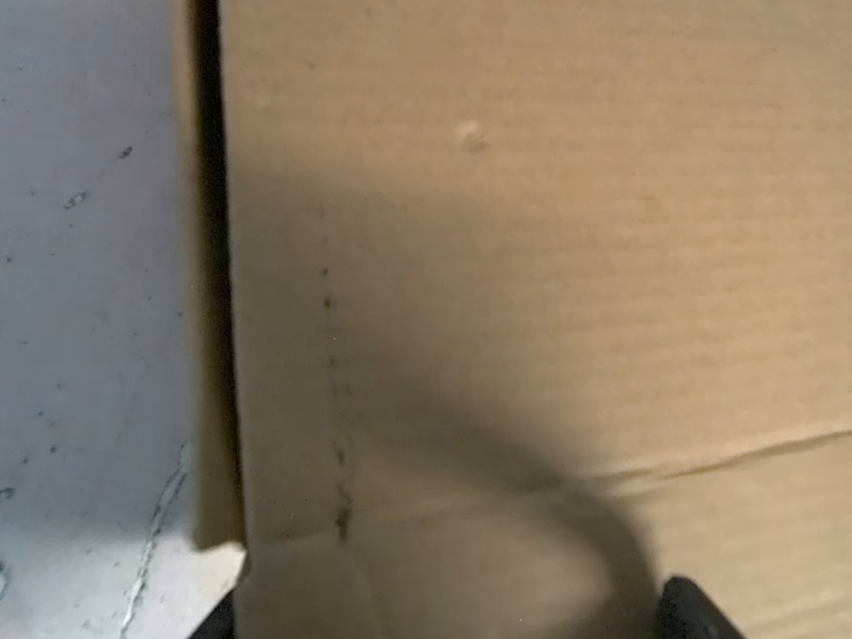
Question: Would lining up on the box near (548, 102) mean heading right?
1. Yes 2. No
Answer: 1

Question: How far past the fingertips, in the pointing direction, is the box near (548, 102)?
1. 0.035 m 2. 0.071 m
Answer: 1

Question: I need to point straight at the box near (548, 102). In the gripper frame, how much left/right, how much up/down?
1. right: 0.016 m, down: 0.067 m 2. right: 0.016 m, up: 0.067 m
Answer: 2

